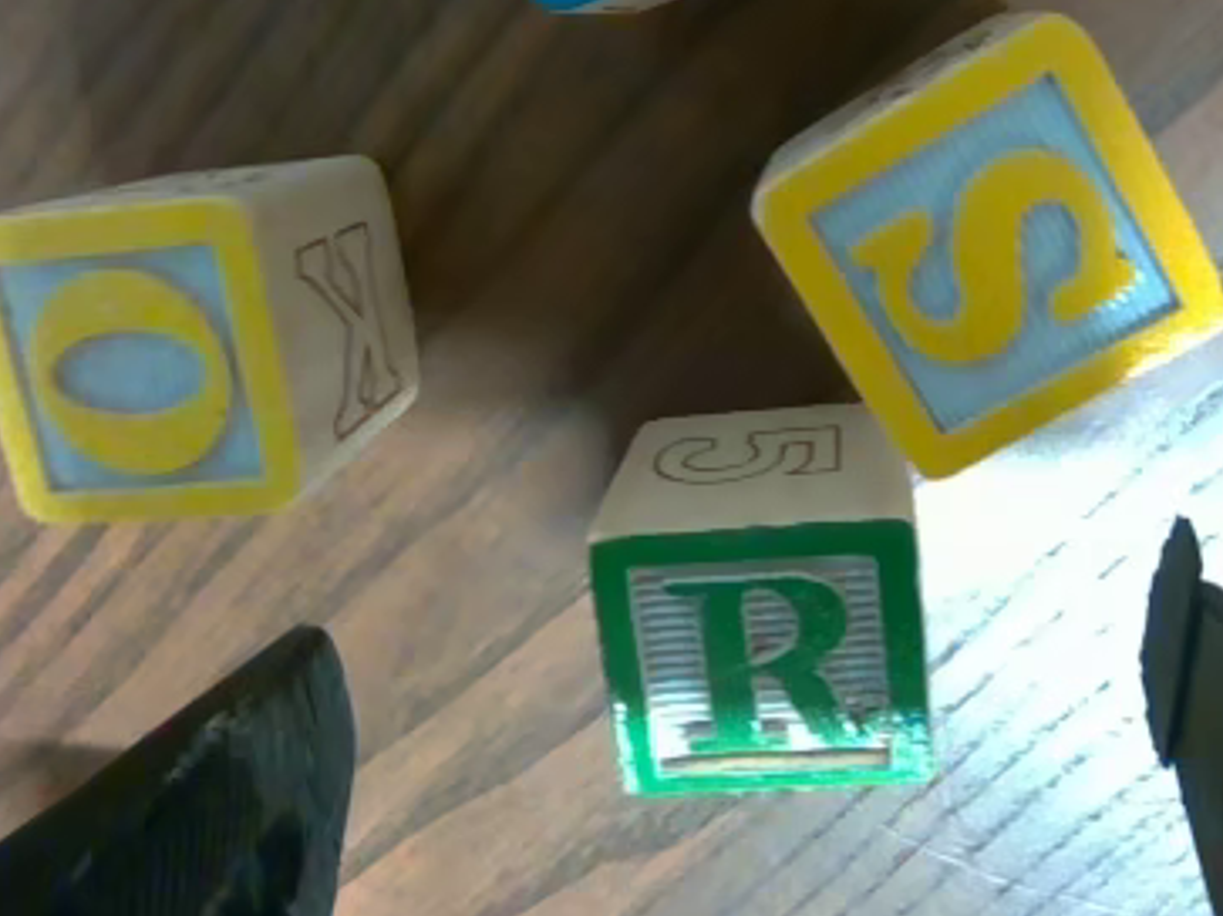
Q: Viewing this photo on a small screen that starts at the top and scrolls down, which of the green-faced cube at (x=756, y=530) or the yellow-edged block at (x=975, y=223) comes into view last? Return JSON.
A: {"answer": "the green-faced cube"}
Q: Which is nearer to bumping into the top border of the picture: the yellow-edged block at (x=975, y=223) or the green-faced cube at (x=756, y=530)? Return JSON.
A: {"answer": "the yellow-edged block"}
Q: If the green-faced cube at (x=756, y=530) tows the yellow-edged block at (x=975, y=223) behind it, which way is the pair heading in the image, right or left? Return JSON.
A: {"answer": "left"}
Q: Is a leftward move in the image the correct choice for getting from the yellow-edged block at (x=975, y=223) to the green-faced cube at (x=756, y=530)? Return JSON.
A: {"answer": "yes"}
